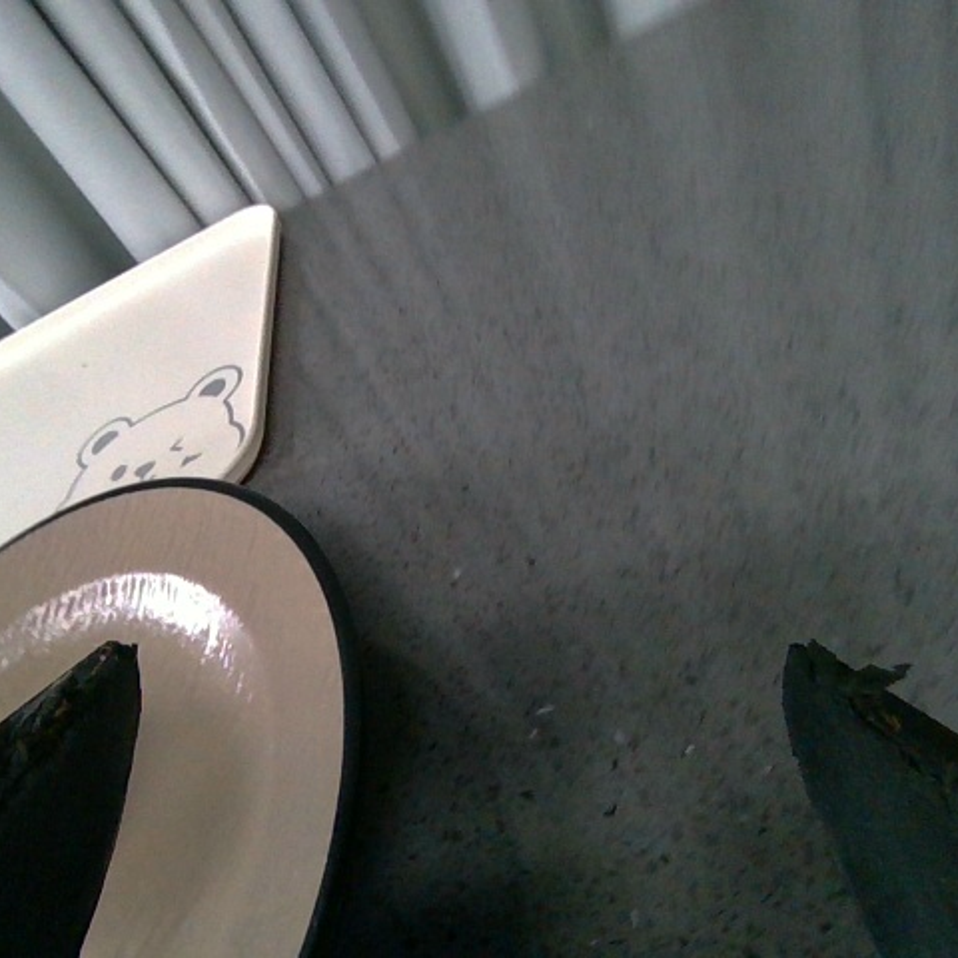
To center the gripper on the plate located at [240, 659], go left or right? Return JSON.

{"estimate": "left"}

How much more forward travel do the fingers need to be level with the plate located at [240, 659] (cm)? Return JSON.

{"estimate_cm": 10.1}

